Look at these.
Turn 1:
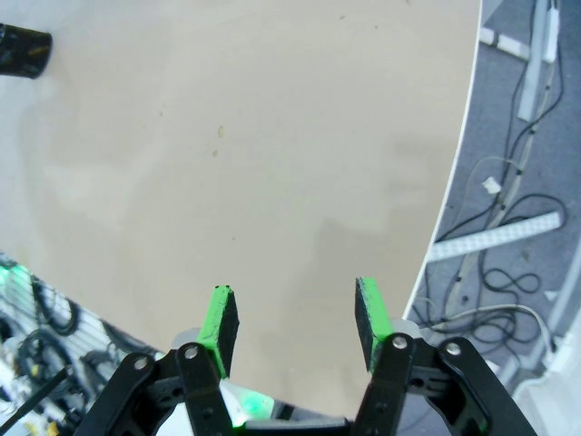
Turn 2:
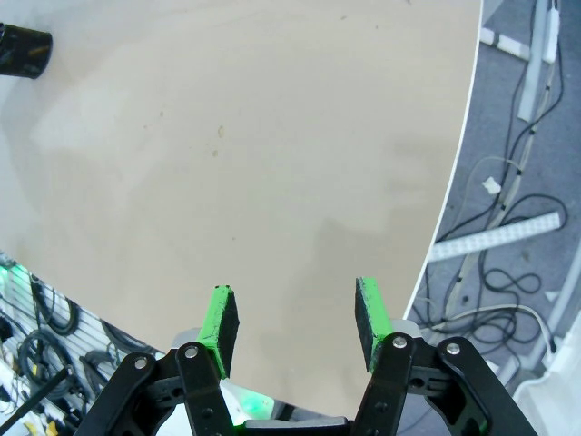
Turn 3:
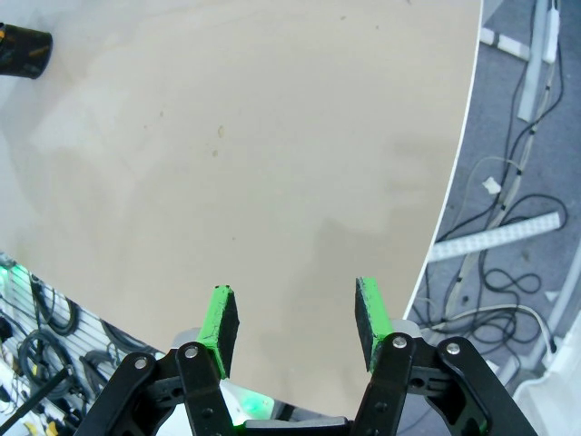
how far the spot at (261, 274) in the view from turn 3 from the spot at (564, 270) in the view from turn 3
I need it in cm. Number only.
133.6
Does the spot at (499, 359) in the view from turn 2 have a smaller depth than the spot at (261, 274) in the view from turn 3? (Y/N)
N
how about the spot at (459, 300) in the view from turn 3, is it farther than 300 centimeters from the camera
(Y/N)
N
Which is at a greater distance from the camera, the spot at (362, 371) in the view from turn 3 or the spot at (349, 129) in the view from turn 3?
spot at (362, 371) in the view from turn 3
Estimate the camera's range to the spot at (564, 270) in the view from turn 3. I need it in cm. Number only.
100.5
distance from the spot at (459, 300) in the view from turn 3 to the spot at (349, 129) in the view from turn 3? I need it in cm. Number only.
111.2
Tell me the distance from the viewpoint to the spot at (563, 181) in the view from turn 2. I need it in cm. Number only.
95.7
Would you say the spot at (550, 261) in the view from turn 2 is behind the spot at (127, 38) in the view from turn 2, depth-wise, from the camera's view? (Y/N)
Y
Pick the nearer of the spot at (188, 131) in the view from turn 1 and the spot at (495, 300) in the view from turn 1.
spot at (188, 131) in the view from turn 1
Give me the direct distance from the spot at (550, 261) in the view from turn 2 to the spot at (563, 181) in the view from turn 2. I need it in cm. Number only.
32.1
